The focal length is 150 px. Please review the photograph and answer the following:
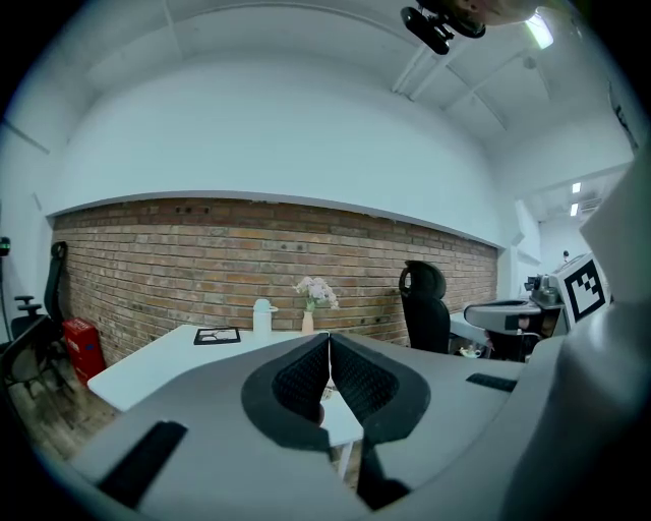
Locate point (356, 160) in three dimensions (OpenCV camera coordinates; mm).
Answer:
(162, -541, 747)

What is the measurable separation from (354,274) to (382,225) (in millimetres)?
366

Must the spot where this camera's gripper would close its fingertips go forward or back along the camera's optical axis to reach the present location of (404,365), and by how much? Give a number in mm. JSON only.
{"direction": "back", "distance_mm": 55}

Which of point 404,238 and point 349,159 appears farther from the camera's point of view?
point 404,238

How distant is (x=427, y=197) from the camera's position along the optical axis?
2.853 ft

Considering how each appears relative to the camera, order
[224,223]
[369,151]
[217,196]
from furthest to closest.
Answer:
[369,151], [224,223], [217,196]

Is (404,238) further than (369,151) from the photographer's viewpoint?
Yes

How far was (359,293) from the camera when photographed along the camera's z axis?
85.3 cm

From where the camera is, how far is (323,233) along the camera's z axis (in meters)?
0.825

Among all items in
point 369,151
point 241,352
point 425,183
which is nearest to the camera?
point 241,352

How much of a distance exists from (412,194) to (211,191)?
3.592 ft

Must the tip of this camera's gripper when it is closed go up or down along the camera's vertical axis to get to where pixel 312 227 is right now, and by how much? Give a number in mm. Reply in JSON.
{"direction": "up", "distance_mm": 224}

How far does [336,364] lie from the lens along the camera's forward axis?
0.088m

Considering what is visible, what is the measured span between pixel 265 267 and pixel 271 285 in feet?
0.313

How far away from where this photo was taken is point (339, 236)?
33.32 inches

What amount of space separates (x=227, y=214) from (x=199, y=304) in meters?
0.490

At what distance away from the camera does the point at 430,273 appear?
1.816 ft

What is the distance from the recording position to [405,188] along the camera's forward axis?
0.821 meters

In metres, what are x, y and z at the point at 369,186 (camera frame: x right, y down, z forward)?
(0.228, -0.385, 0.756)

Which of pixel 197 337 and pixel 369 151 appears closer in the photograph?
pixel 197 337

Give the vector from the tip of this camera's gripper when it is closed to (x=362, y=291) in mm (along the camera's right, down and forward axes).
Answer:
(198, 134, 749)

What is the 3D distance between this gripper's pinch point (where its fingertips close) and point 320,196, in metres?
0.672

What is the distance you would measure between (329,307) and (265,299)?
33.1cm

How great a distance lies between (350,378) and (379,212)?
84.6 cm

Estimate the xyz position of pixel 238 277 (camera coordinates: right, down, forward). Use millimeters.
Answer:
(-439, 91, 700)

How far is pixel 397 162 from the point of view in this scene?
822 millimetres

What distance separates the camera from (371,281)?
2.878 feet
